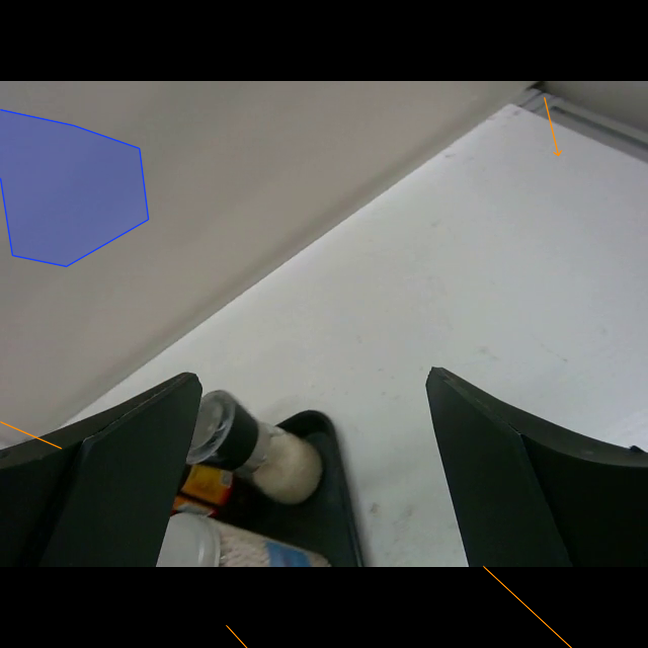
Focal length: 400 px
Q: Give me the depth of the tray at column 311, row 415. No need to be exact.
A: Approx. 41 cm.
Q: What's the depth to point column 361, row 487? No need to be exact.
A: Approx. 36 cm.
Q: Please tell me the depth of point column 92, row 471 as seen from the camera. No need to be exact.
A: Approx. 8 cm.
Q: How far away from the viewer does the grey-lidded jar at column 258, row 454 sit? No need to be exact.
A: Approx. 33 cm.
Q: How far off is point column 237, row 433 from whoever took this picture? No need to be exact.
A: Approx. 31 cm.
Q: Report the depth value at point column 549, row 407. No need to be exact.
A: Approx. 31 cm.
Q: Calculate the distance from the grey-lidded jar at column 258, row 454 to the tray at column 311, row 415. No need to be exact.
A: Approx. 9 cm.
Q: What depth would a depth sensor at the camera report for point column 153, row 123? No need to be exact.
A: Approx. 51 cm.
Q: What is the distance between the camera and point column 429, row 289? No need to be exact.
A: Approx. 45 cm.
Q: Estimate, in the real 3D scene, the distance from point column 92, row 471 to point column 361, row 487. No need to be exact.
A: Approx. 31 cm.
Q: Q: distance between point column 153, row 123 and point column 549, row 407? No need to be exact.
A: Approx. 56 cm.
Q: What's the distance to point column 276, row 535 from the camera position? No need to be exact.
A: Approx. 38 cm.
